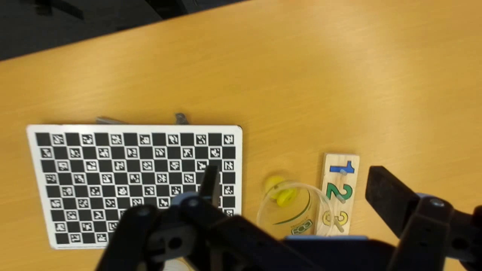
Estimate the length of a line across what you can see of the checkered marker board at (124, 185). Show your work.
Physical size ~ 29.8 cm
Endpoints: (38, 186), (241, 185)
Size in pixels = sqrt((241 - 38)**2 + (186 - 185)**2) = 203 px
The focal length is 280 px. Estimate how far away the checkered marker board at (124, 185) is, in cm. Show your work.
Depth = focal length * physical size / size in pixels = 280 * 29.8 / 203 = 41.1 cm
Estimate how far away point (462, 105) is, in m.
0.424
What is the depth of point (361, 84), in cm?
41.1
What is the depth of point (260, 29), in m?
0.389
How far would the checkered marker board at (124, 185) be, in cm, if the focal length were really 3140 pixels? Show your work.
Depth = focal length * physical size / size in pixels = 3140 * 29.8 / 203 = 460.9 cm
